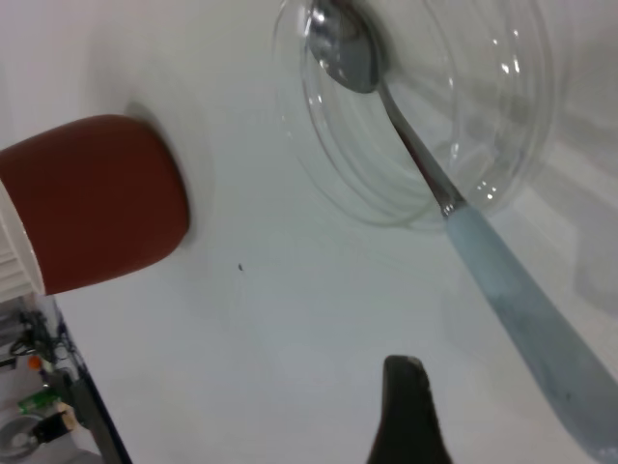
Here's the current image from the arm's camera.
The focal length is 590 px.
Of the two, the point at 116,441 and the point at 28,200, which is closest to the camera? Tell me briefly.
The point at 28,200 is closer.
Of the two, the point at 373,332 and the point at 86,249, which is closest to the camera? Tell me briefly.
The point at 373,332 is closer.
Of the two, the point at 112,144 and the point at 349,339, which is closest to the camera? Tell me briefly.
The point at 349,339 is closer.
